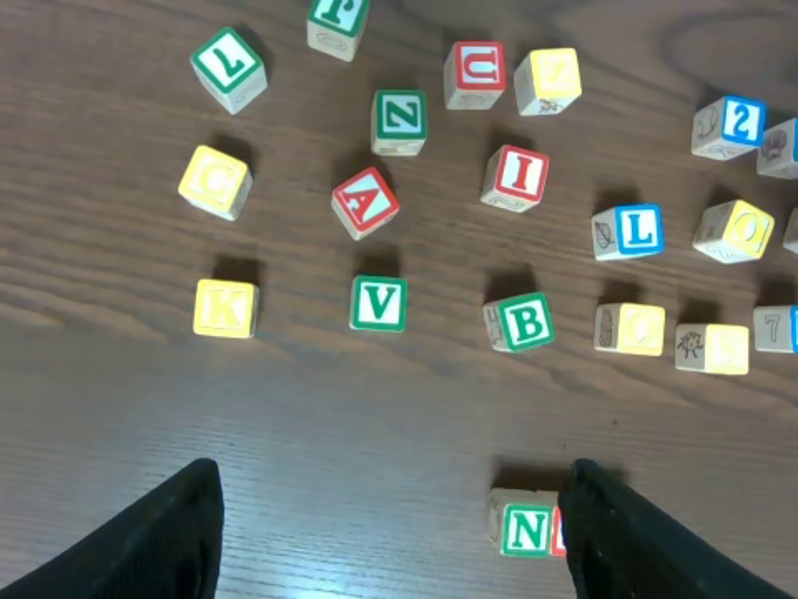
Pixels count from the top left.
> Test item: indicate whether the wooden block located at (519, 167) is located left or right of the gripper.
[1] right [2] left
1
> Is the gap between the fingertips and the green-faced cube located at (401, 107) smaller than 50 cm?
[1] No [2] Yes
2
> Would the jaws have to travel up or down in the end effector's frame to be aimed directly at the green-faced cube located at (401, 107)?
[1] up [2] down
1
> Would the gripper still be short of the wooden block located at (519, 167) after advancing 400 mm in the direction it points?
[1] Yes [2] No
2
